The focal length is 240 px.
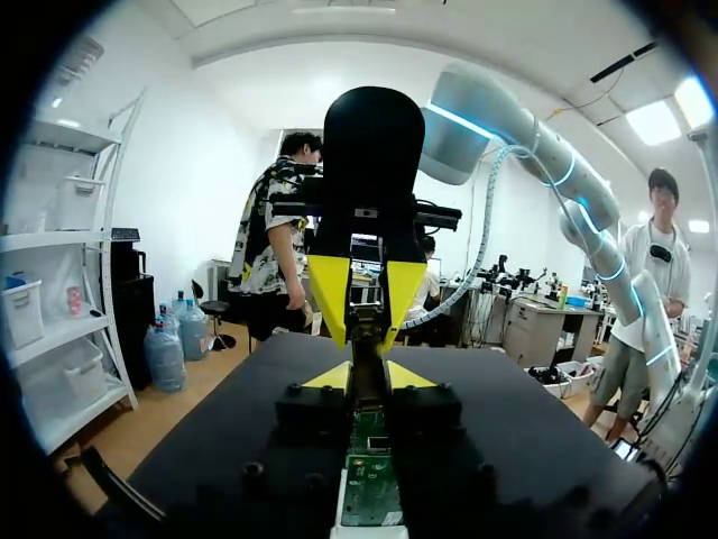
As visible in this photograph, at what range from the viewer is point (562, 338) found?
5.257ft

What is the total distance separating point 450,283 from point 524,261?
4.141 ft

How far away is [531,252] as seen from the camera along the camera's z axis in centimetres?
264.3

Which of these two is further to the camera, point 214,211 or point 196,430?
point 214,211

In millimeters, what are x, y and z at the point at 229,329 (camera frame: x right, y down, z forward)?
(-1514, 596, 2197)

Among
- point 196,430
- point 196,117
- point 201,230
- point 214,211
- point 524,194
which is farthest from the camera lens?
point 524,194

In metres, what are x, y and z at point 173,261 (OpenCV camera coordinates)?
(-1.745, -0.121, 1.571)

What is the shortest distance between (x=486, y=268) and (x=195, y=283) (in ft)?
10.483

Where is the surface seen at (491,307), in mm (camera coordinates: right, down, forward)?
(1292, 341, 2230)

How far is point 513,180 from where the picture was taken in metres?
2.624

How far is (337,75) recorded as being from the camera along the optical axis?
1.647 m

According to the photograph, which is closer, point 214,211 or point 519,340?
point 519,340

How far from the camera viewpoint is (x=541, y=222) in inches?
102.20

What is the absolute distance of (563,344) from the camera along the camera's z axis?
5.190 ft

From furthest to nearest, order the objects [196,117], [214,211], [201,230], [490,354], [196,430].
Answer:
[214,211] → [201,230] → [196,117] → [490,354] → [196,430]

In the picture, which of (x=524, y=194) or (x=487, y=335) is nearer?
(x=487, y=335)

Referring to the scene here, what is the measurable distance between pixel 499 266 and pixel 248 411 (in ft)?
7.757

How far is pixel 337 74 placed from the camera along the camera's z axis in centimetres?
162.8

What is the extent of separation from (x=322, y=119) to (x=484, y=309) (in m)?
2.982

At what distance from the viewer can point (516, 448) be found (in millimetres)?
231

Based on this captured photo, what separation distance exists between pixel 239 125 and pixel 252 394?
312.0 cm

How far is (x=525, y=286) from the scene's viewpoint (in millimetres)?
1854

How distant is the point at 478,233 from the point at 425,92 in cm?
185.7
